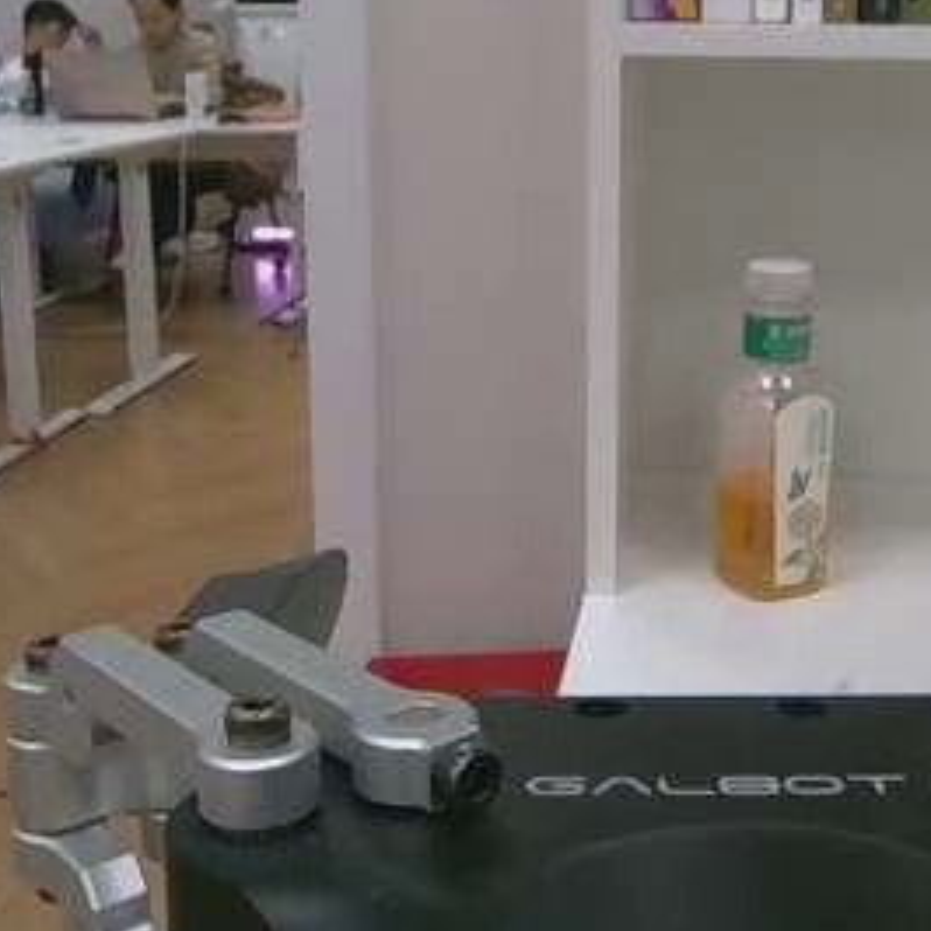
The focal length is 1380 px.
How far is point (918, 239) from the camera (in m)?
1.021
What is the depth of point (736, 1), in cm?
82.3
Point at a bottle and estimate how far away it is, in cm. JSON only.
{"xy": [778, 418], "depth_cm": 81.1}
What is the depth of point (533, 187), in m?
1.052
